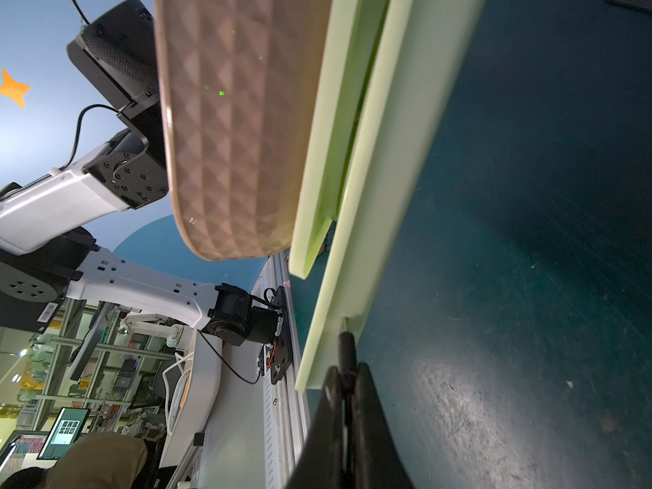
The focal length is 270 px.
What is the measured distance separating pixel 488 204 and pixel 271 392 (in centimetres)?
47.9

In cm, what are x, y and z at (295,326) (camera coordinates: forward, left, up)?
(53.4, 5.6, -14.2)

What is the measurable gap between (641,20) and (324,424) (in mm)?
329

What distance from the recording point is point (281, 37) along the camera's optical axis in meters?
0.066

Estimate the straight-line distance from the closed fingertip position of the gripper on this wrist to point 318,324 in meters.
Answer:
0.024

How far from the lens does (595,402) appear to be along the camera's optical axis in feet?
0.506

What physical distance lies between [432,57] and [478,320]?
0.223 meters

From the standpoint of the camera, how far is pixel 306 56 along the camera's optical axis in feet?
0.227

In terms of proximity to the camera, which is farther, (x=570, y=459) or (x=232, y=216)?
(x=570, y=459)

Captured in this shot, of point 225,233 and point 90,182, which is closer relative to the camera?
point 225,233

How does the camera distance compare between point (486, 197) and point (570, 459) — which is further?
point (486, 197)

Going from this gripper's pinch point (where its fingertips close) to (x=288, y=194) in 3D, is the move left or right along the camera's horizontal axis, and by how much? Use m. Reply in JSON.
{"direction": "left", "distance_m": 0.023}

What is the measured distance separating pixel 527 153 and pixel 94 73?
14.74 inches

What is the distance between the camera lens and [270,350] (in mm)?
580

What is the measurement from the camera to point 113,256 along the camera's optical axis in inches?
17.09

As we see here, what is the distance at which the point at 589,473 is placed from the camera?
0.489 feet

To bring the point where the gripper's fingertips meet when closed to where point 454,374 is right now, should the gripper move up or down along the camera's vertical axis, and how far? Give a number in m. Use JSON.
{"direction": "down", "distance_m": 0.057}

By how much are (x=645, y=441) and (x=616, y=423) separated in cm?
1.1

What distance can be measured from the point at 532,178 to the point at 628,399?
0.505ft

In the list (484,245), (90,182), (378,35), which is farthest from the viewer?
(90,182)

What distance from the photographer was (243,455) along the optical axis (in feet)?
1.817

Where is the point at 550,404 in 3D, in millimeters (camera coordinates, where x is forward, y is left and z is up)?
(171, -143, -95)

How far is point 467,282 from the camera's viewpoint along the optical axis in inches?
9.73

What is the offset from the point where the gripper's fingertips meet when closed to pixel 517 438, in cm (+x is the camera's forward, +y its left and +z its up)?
(8.5, -11.7, -7.4)

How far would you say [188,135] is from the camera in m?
0.076

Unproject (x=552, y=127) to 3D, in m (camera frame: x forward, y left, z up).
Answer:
(0.219, -0.195, 0.094)

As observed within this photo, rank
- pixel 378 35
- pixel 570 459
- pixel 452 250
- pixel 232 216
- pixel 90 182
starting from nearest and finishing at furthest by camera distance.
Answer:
1. pixel 378 35
2. pixel 232 216
3. pixel 570 459
4. pixel 452 250
5. pixel 90 182
